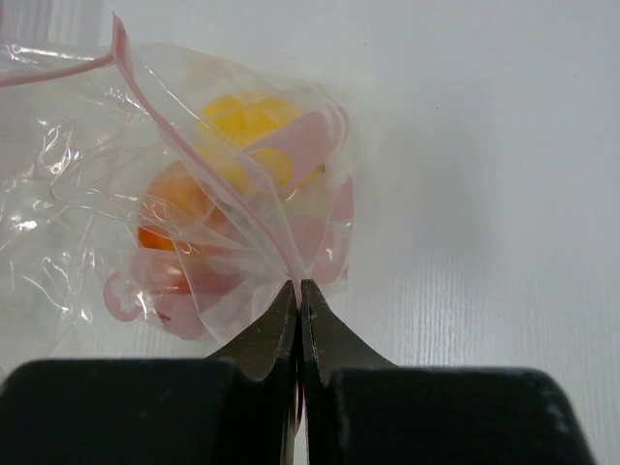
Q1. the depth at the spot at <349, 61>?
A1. 29.3 centimeters

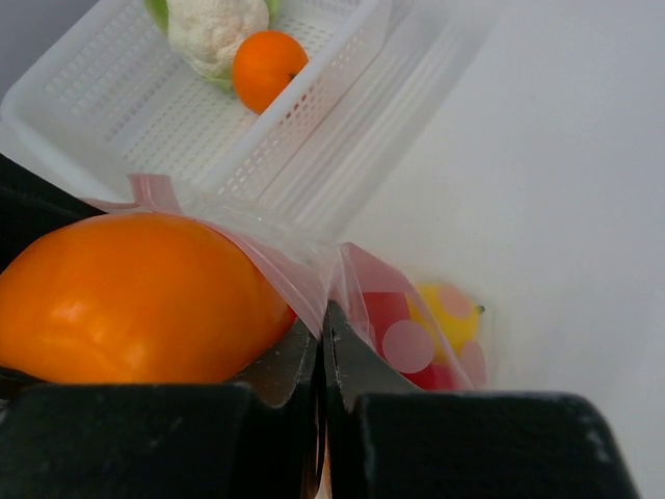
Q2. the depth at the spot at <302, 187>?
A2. 39.2 centimeters

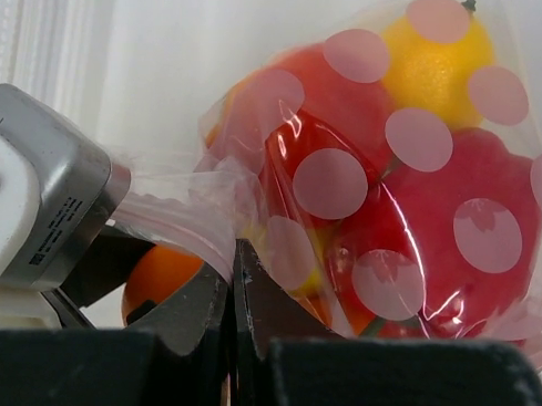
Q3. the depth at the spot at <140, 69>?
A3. 32.2 centimeters

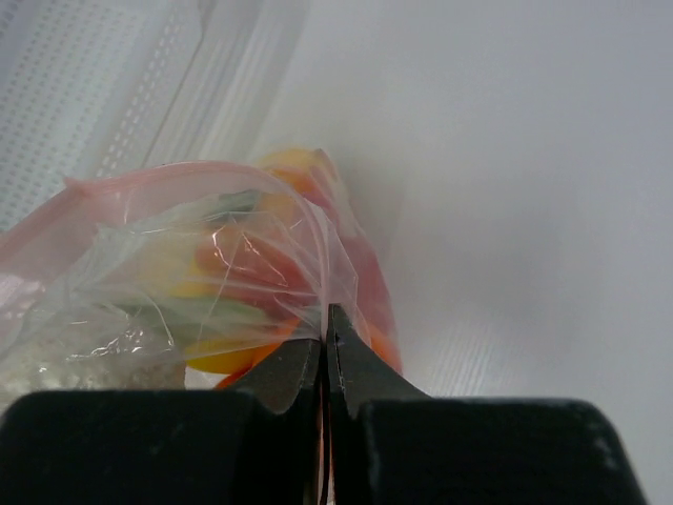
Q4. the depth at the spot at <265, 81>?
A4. 38.8 centimeters

